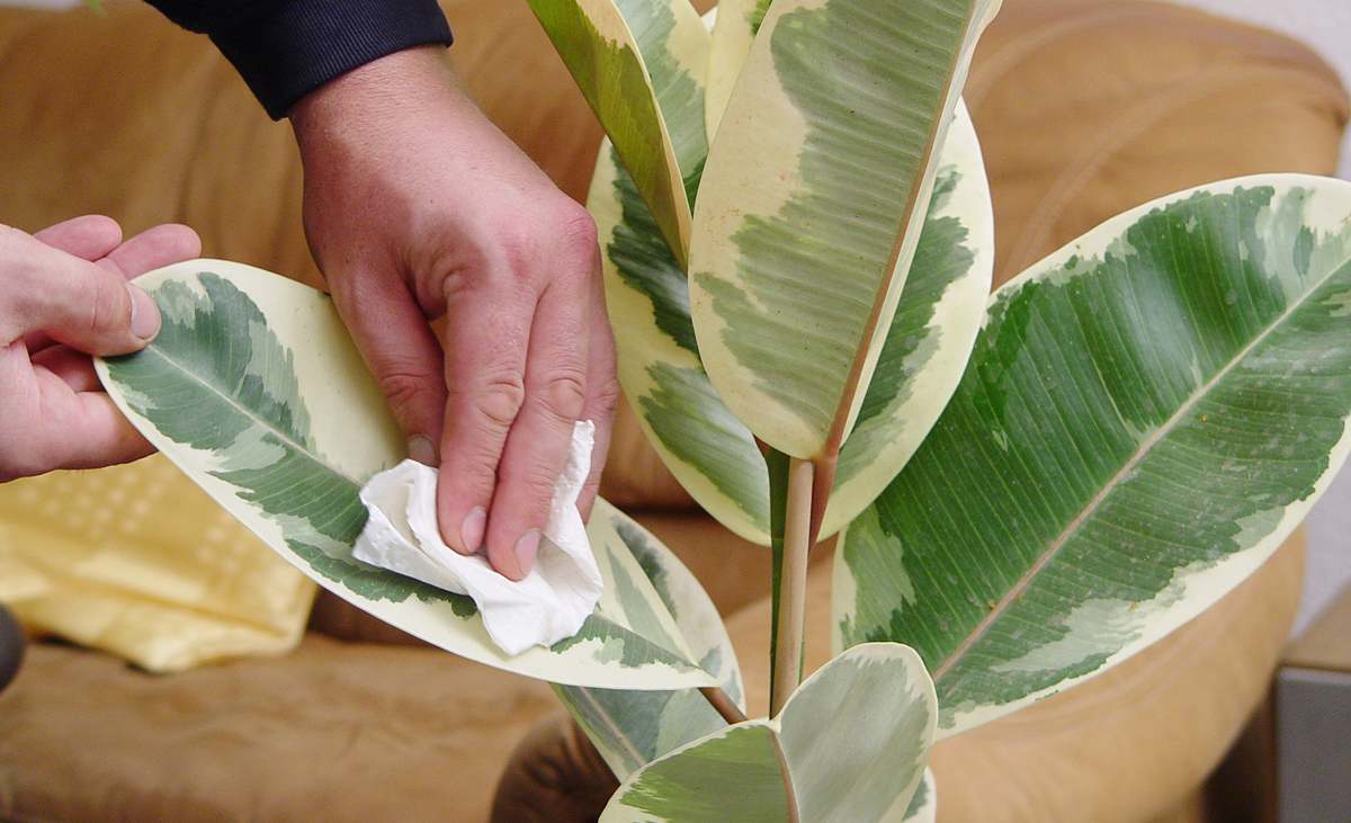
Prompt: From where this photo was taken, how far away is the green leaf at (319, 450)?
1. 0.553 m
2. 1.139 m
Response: 1

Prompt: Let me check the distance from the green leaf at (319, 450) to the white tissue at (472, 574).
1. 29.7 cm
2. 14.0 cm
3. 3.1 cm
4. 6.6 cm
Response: 4

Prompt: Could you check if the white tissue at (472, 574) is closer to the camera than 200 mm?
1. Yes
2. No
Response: 2

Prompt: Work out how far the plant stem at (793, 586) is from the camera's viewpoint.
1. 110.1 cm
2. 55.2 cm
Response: 2

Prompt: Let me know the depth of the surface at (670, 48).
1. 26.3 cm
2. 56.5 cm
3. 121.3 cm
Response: 2

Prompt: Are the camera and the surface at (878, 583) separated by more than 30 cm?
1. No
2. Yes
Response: 2

